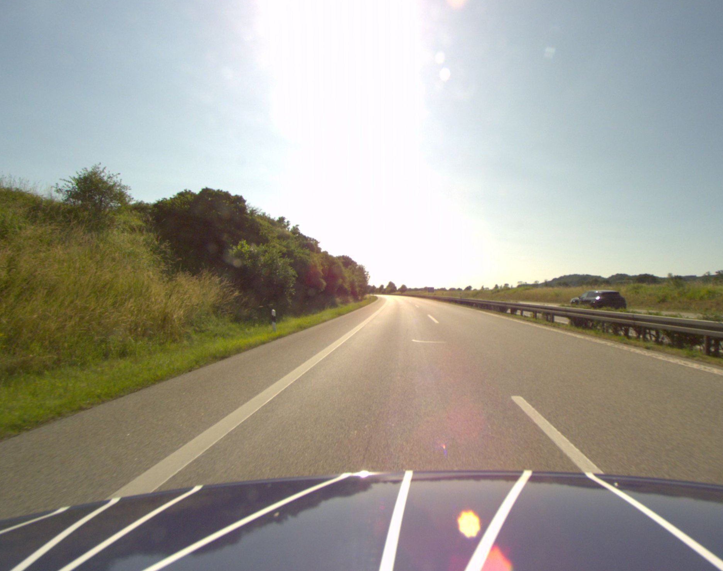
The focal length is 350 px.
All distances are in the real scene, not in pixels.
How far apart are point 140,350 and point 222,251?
17495 millimetres

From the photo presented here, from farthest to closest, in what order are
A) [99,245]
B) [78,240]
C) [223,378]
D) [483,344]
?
[99,245] > [78,240] > [483,344] > [223,378]

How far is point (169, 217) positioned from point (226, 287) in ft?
22.4

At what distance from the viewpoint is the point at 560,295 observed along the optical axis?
4942 centimetres

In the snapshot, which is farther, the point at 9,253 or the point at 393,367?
the point at 9,253

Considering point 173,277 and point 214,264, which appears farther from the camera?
point 214,264

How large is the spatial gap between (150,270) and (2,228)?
4.94m

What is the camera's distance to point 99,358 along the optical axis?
10.6 m

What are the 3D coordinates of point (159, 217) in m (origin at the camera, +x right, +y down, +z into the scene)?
(-12.78, -4.34, 25.04)

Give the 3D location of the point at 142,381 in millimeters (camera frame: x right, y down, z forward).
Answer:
(-4139, 1867, 7395)

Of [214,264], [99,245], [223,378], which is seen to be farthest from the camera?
[214,264]

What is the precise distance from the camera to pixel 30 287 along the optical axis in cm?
1100

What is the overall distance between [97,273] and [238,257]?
8684mm

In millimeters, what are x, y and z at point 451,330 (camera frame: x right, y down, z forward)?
(3755, 1844, 13877)

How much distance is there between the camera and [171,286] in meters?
16.7

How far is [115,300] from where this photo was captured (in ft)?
46.0

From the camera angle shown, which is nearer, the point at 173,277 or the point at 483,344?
the point at 483,344

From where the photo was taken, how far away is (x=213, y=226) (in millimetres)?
25389

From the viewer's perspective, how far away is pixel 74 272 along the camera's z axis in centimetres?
1249

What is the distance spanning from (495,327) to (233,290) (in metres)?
15.5

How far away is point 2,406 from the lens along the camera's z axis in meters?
6.89

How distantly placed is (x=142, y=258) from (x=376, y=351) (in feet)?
42.0

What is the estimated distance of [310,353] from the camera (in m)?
10.2
